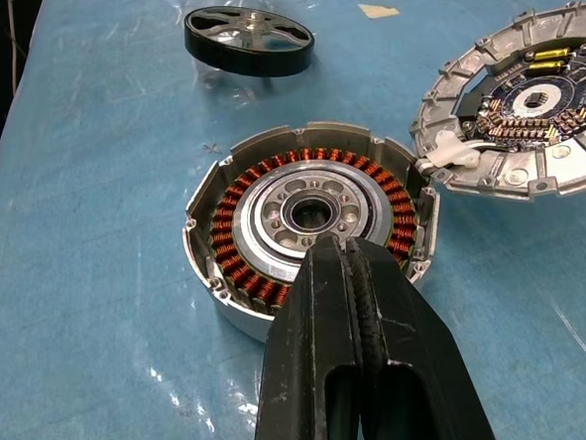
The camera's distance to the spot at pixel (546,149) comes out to 12.8 centimeters.
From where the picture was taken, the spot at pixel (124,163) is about 23.2 centimeters away.
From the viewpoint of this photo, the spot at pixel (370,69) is 26.2 centimeters away.
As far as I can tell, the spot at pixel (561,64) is 14.5 centimeters from the camera.
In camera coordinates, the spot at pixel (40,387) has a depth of 15.4 centimeters.
